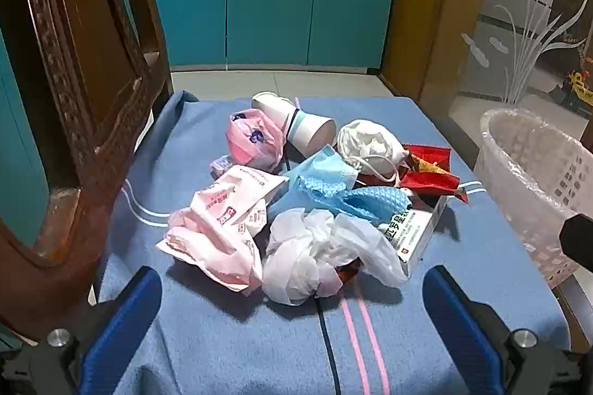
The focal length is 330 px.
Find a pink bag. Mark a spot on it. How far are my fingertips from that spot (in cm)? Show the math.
Where the fingertips would meet: at (290, 265), depth ≈ 13.1 cm
Pink bag: at (254, 136), depth ≈ 33.6 cm
Forward = object depth − fingertip depth = 33.6 − 13.1 = 20.5 cm
Right of the fingertips ≈ -3.7 cm
Down from the fingertips ≈ -7.8 cm
Total distance = √(forward² + right² + down²) = √(20.5² + (-3.7)² + (-7.8)²) = 22.2 cm
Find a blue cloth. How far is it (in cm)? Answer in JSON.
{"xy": [230, 374], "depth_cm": 19.4}
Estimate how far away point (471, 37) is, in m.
0.984
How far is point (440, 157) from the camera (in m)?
0.316
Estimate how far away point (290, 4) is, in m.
1.462
